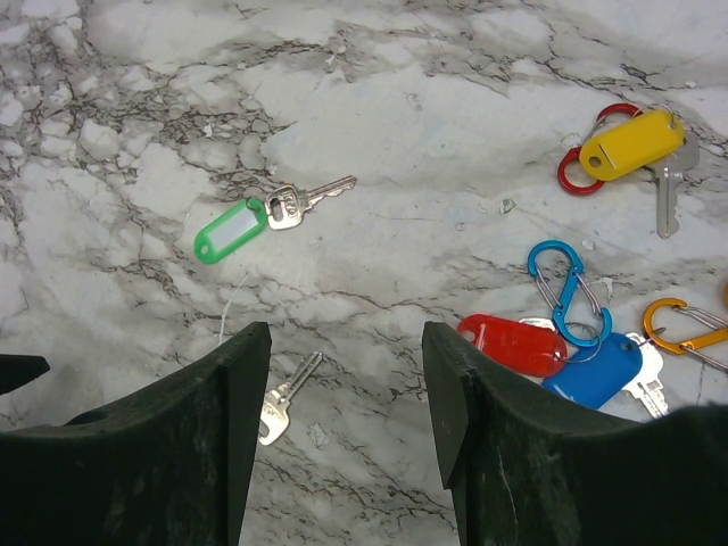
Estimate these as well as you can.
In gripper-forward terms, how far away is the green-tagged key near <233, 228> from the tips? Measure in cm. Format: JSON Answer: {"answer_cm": 10.1}
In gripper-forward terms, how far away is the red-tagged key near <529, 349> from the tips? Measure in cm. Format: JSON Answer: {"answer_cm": 1.7}
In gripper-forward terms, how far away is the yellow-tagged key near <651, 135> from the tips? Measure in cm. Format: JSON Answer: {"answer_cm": 9.4}
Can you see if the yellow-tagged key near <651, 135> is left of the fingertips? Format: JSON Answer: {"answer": false}
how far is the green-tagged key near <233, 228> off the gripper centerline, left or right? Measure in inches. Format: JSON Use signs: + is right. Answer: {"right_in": -2.6}
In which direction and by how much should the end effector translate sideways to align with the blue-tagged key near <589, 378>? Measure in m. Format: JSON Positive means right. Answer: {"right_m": 0.102}
